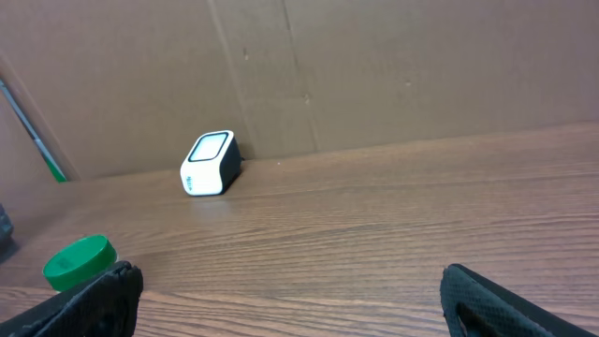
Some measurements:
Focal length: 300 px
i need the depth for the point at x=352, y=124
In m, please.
About 0.613 m.

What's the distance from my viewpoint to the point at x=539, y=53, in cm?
About 48.0 cm.

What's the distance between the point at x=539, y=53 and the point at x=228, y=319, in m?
About 0.595 m.

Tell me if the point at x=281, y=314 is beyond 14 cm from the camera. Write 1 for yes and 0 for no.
1

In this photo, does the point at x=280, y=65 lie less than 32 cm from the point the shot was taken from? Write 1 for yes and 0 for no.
0

